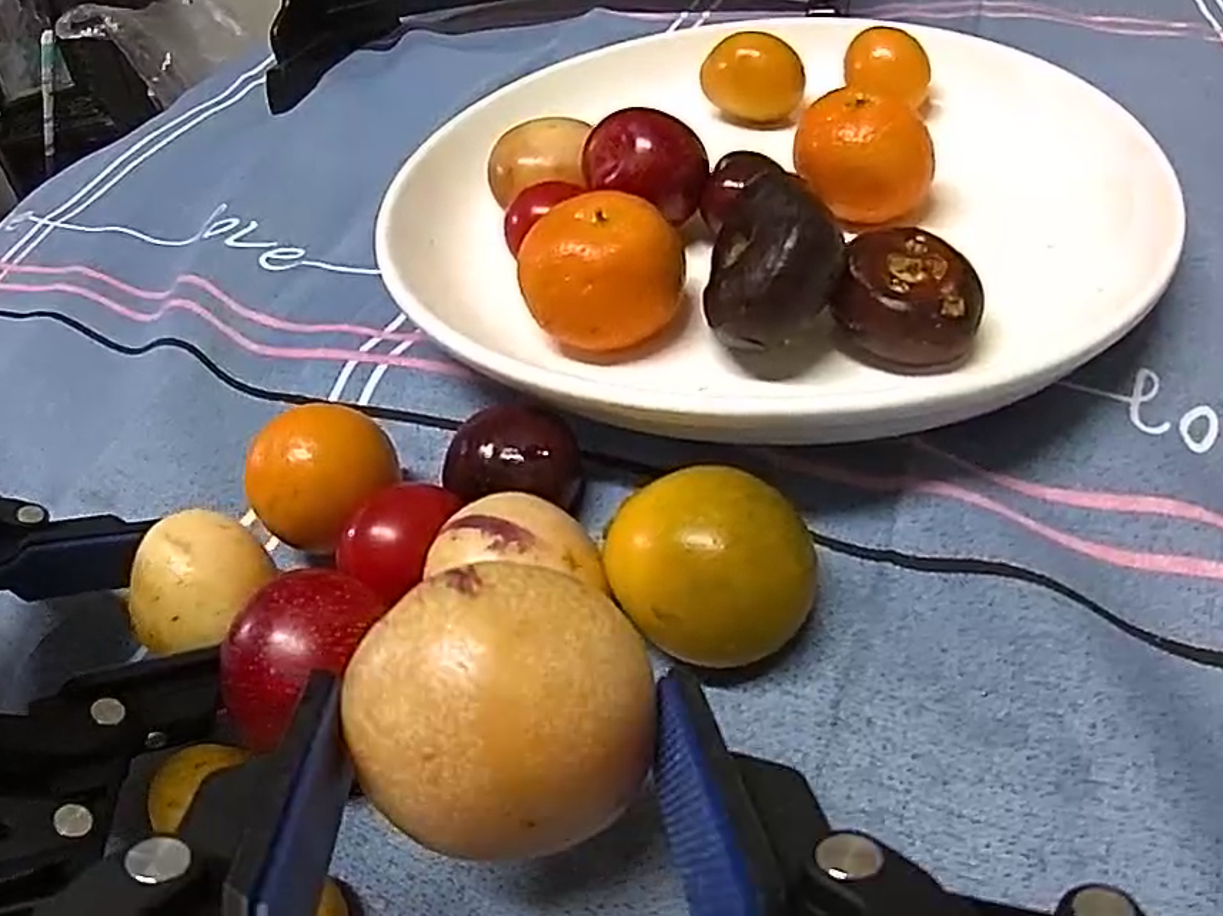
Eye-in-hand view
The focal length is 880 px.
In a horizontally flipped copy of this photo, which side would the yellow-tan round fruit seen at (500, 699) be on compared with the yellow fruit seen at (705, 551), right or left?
right
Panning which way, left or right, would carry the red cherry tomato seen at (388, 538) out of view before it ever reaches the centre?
right
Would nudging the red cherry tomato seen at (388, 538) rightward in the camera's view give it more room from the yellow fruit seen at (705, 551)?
no
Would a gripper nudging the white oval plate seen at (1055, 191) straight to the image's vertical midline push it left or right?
left
